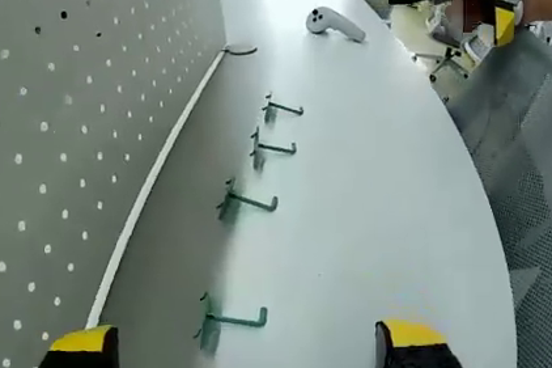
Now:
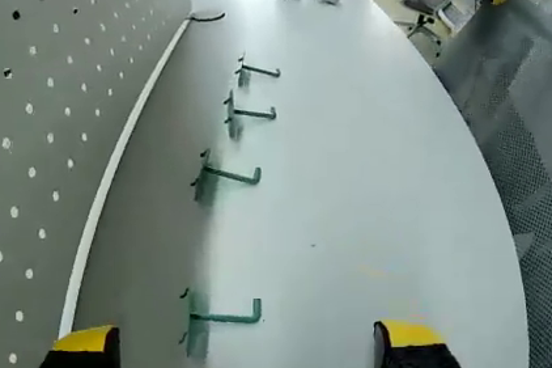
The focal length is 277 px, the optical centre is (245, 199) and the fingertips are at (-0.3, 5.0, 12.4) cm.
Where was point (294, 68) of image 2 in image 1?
[318, 104]
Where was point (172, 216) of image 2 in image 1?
[196, 234]
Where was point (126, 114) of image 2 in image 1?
[160, 142]
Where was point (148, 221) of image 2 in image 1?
[175, 236]
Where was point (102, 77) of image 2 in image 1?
[122, 99]
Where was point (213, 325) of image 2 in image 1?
[224, 326]
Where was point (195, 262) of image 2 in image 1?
[214, 272]
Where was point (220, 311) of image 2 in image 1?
[232, 314]
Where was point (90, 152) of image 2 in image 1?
[106, 173]
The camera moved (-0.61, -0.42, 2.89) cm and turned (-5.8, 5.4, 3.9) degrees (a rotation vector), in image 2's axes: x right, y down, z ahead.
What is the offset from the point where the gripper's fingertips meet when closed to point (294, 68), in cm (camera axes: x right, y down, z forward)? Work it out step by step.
Match in image 1: (318, 104)
Lens distortion: too large to triangulate
Depth ≈ 27.9 cm
Right of the camera ≈ 5.4 cm
Down from the camera ≈ -14.4 cm
Offset = (right, down, depth) − fingertips = (5.4, -14.4, 27.9) − (-0.3, 5.0, 12.4) = (5.7, -19.4, 15.5) cm
Would closing now pinch that exact spot? no
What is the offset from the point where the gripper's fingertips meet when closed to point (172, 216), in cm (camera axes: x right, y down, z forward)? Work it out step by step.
Match in image 1: (196, 234)
Lens distortion: small
Without the rotation = (196, 234) rotated by (5.8, -5.4, -3.9) degrees = (171, 210)
Shift in y = 210 − 216 = -6 px, too small to triangulate
Depth ≈ 19.0 cm
Right of the camera ≈ -5.2 cm
Down from the camera ≈ 1.2 cm
Offset = (right, down, depth) − fingertips = (-5.2, 1.2, 19.0) − (-0.3, 5.0, 12.4) = (-4.9, -3.8, 6.6) cm
Would closing now pinch that exact spot? no
